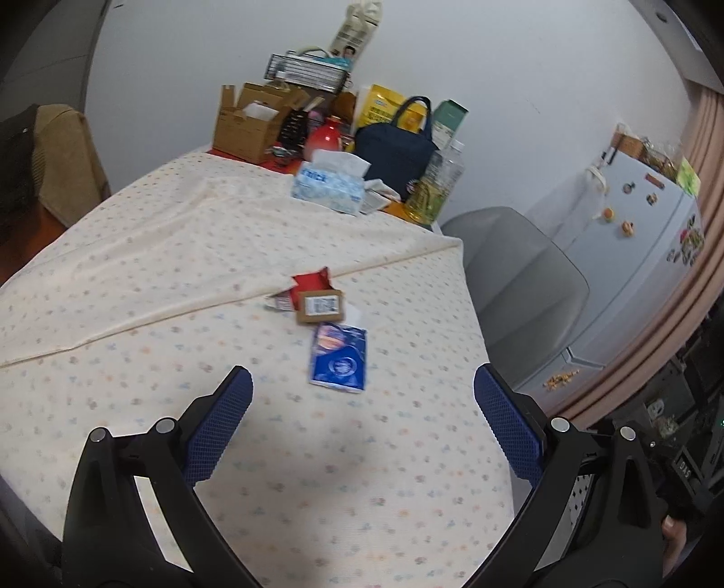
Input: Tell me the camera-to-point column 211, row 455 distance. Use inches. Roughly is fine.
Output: 3 inches
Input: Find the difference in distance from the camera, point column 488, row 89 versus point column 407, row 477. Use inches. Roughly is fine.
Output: 22 inches
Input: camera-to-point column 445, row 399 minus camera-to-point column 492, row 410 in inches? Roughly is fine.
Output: 9 inches
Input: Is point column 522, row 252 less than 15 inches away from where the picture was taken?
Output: no
